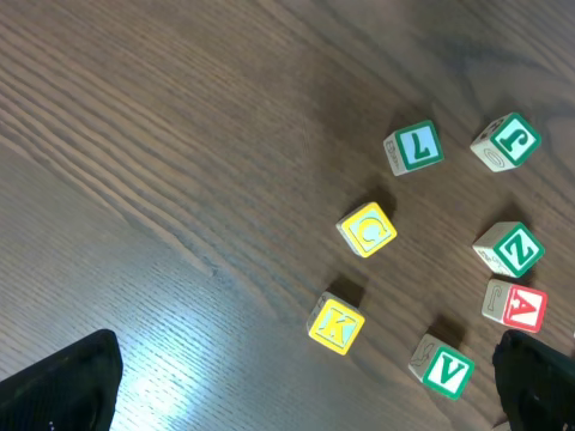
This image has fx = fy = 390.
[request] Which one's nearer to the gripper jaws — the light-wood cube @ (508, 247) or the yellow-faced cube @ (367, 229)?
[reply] The yellow-faced cube.
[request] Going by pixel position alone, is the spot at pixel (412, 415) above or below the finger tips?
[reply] Below.
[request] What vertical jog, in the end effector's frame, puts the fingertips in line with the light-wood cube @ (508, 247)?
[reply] 7.2 cm down.
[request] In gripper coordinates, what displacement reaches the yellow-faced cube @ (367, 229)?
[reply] 4.4 cm to the right / 5.7 cm down / 17.2 cm forward.
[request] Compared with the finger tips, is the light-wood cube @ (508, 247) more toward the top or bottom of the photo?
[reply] Top.
